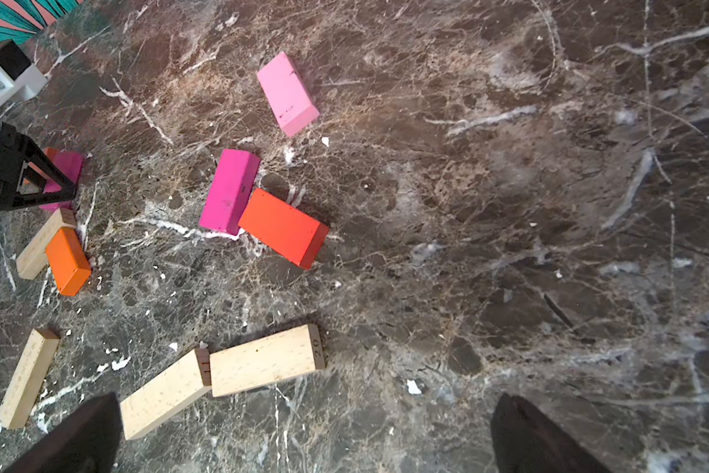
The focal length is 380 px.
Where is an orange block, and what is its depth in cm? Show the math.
Position in the image: (282, 225)
Endpoints: (271, 247), (293, 207)
Apparent span = √((293 - 271)² + (247 - 207)²) = 46 px
Real span ≈ 2.9 cm
Depth = focal length × real span / apparent span = 380 × 2.9 / 46 = 24.0 cm
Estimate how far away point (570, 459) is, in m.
0.071
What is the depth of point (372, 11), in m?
0.293
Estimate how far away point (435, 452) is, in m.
0.191
